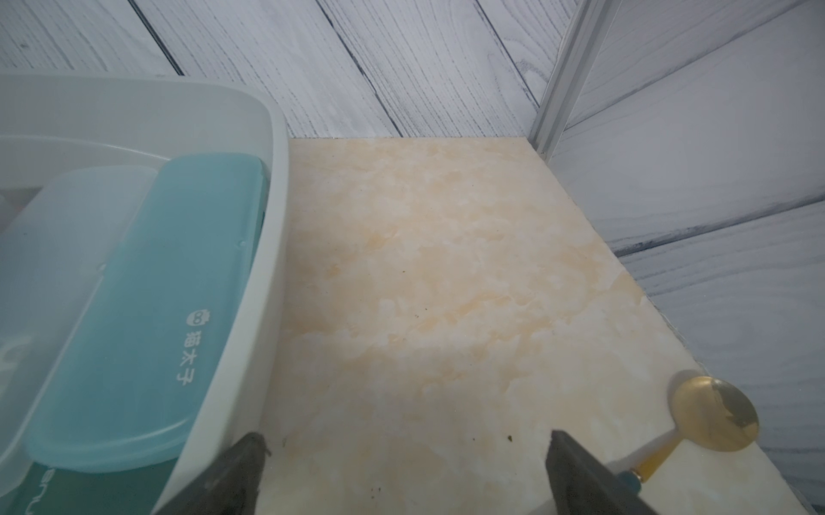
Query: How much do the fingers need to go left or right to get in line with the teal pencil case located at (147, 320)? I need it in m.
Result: left: 0.131 m
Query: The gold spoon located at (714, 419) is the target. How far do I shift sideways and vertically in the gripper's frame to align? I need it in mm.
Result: right: 185 mm and down: 66 mm
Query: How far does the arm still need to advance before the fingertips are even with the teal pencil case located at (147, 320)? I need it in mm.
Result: 54 mm
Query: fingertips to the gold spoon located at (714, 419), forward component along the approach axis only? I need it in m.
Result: 0.057 m
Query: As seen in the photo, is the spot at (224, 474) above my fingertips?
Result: no
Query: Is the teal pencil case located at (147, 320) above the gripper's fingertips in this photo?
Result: yes
